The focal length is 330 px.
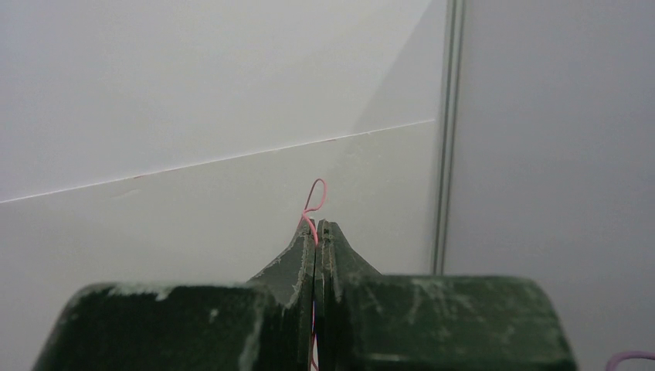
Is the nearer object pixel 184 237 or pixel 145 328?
pixel 145 328

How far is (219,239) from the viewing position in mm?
446

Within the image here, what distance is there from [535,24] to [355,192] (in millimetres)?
509

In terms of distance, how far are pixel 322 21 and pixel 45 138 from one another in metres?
0.39

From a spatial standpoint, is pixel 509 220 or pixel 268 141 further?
pixel 509 220

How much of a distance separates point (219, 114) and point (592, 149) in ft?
2.30

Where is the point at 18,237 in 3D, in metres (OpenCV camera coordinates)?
(-0.280, 0.046, 0.300)

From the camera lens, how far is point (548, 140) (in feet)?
2.31

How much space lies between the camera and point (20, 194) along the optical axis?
295 millimetres

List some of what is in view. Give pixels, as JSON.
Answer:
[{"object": "separate thin red cable", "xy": [313, 202]}]

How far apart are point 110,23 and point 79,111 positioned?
91mm

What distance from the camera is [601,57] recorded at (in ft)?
2.03

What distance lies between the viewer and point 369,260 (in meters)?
0.71

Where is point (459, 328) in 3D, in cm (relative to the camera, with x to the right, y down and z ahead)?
(1.2, 1.3, 3.1)

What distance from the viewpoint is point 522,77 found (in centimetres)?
71.4

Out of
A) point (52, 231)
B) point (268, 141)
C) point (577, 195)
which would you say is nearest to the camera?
point (52, 231)

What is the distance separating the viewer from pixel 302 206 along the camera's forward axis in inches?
21.37

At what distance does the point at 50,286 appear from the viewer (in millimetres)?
322
